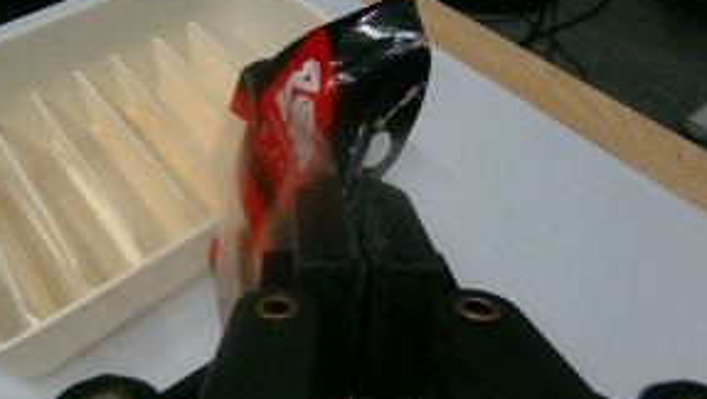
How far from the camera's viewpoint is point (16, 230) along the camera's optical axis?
0.29 m

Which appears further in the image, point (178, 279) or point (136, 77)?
point (136, 77)

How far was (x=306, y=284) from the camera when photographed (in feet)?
0.26

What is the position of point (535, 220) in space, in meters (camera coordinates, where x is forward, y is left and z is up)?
(0.329, -0.106, -0.012)

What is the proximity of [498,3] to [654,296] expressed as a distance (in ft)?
4.76

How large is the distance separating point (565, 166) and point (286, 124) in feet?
0.92

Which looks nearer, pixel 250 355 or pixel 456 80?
pixel 250 355

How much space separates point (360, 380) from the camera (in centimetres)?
8.5

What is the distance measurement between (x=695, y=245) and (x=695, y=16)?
5.365 feet

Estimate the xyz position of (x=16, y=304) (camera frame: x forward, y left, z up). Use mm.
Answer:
(263, 178, -55)

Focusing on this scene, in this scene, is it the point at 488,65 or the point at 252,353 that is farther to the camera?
the point at 488,65

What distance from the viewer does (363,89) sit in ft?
0.36

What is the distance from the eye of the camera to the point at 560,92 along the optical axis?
433mm

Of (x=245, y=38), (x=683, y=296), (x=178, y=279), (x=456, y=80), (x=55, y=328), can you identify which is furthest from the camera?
(x=456, y=80)

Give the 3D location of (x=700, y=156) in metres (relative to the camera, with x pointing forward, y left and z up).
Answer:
(0.399, -0.238, 0.030)

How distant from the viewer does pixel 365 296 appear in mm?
82

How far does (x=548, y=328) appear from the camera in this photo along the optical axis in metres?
0.28

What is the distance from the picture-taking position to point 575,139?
37.6 centimetres

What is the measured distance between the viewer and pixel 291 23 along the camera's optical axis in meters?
0.31

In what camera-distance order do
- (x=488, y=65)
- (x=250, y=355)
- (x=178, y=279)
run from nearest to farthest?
(x=250, y=355)
(x=178, y=279)
(x=488, y=65)

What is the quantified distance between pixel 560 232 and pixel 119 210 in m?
0.26

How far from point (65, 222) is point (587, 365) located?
291 millimetres

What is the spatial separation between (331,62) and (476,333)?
0.07m
